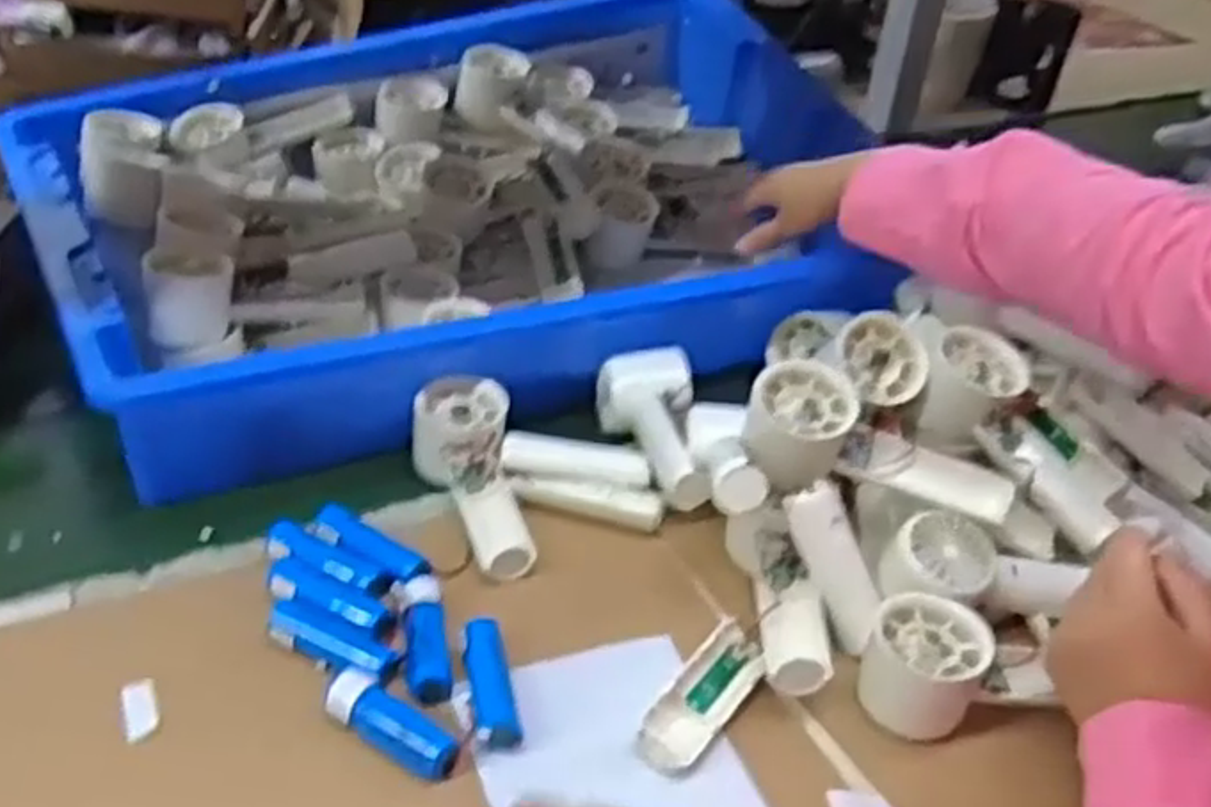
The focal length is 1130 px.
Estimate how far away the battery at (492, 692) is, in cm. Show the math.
Endpoints: (474, 618), (501, 750)
Actual span ≈ 6.9 cm
Span in the image = √((501 − 474)² + (750 − 618)²) = 135 px
Depth = focal length × actual span ÷ span in the image = 1130 × 6.9 ÷ 135 = 57.8 cm
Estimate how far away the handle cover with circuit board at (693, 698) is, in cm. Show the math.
Endpoints: (750, 636), (649, 766)
Actual span ≈ 8.5 cm
Span in the image = √((750 − 649)² + (766 − 636)²) = 165 px
Depth = focal length × actual span ÷ span in the image = 1130 × 8.5 ÷ 165 = 58.2 cm
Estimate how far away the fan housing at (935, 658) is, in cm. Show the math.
Endpoints: (951, 599), (899, 739)
Actual span ≈ 7.8 cm
Span in the image = √((951 − 899)² + (739 − 599)²) = 149 px
Depth = focal length × actual span ÷ span in the image = 1130 × 7.8 ÷ 149 = 59.2 cm
